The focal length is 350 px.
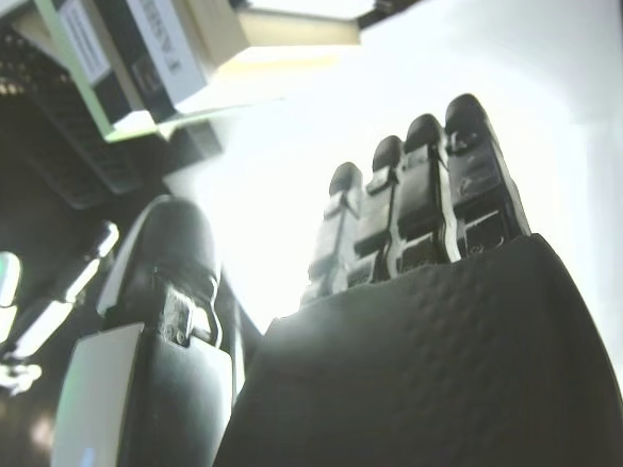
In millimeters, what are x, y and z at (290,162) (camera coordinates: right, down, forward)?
(-32, -108, 539)

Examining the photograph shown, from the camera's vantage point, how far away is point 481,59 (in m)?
0.366

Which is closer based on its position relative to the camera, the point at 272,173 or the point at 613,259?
the point at 613,259

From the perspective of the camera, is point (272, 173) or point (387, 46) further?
point (272, 173)

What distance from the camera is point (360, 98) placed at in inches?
17.60

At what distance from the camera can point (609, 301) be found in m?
0.401

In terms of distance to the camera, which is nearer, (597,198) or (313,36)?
(313,36)

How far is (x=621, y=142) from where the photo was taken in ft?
1.095

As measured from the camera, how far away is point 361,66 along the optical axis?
430 mm

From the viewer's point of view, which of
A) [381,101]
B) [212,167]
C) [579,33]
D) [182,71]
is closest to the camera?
[182,71]

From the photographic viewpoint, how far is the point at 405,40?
39.6 cm

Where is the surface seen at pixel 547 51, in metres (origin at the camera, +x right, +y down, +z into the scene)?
(0.236, -0.182, 0.335)

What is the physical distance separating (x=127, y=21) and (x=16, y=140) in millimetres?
443

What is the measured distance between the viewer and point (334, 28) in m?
0.271

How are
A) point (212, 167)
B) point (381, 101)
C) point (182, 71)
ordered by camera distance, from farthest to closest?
1. point (212, 167)
2. point (381, 101)
3. point (182, 71)

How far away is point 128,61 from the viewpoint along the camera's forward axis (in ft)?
0.769

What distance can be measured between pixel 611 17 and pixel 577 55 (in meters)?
0.039

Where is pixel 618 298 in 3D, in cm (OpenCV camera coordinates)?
(37.3, 7.9, 39.4)

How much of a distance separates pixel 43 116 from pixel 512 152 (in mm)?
645

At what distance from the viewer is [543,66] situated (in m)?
0.342

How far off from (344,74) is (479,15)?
16.2 centimetres

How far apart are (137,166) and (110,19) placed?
42.6cm

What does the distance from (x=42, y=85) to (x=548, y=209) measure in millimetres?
699
